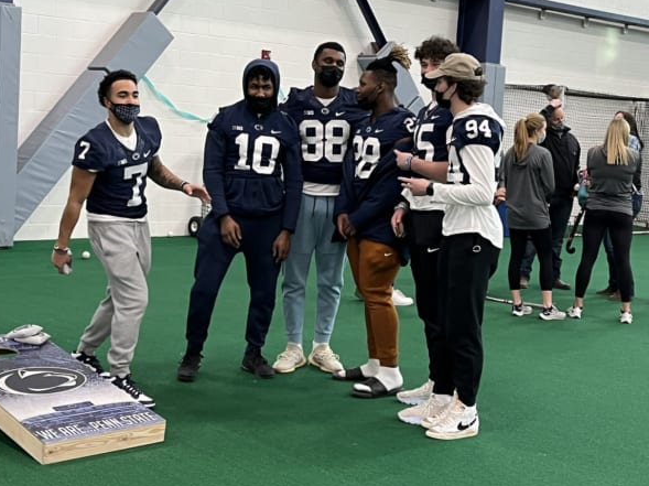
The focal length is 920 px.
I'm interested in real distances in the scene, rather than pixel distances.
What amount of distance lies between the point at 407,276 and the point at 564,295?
4.57ft

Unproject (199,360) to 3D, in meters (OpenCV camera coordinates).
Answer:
(-0.64, 0.61, 4.74)

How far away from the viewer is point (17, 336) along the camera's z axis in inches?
174

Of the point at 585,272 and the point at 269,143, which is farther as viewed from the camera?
the point at 585,272

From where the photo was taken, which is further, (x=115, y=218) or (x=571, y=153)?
(x=571, y=153)

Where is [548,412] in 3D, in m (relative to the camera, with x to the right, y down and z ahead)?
(1.08, 0.82, 4.44)

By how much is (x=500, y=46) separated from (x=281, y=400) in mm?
9147

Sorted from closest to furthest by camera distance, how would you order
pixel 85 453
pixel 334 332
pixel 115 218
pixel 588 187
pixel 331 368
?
pixel 85 453 < pixel 115 218 < pixel 331 368 < pixel 334 332 < pixel 588 187

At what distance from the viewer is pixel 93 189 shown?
4.20m

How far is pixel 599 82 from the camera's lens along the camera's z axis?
1441 centimetres

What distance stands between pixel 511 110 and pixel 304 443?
10147mm

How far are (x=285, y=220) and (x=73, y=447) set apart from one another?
1.72 meters

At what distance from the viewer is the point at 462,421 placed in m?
3.97

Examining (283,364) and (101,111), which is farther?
(101,111)

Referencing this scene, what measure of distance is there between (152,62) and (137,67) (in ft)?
0.74

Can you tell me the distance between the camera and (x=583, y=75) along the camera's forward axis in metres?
14.2

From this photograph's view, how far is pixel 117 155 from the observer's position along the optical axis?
13.6ft

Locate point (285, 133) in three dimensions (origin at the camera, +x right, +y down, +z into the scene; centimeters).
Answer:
(-20, -55, 466)

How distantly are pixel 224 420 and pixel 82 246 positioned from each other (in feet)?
17.9

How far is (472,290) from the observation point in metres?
3.81

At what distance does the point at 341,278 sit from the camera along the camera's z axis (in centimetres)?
505

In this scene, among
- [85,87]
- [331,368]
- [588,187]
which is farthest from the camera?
[85,87]

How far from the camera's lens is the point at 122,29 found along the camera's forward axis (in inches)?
376
